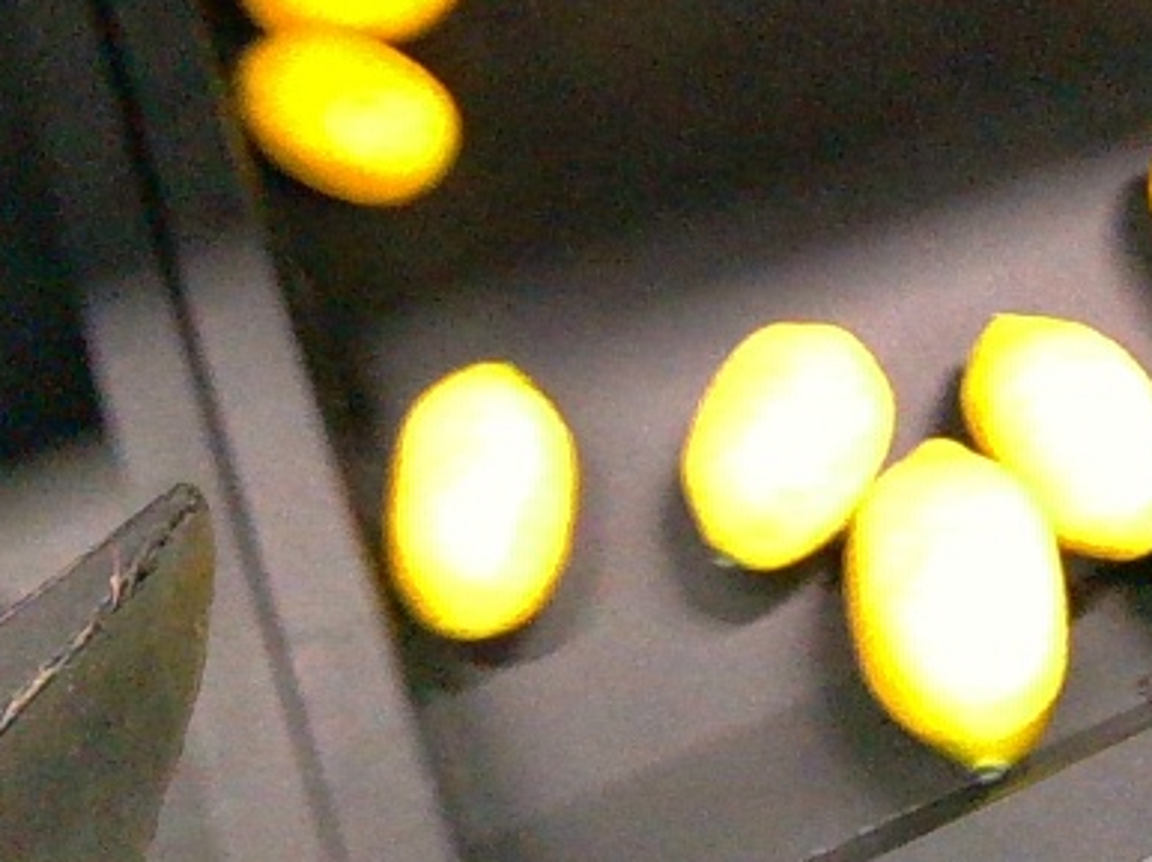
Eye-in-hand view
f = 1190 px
The bright yellow lemon at (956, 601) is approximately 5.9 cm in width.
The physical length of the bright yellow lemon at (956, 601) comes to roughly 8.8 cm.
From where the picture was taken, the bright yellow lemon at (956, 601) is about 30.5 cm away.
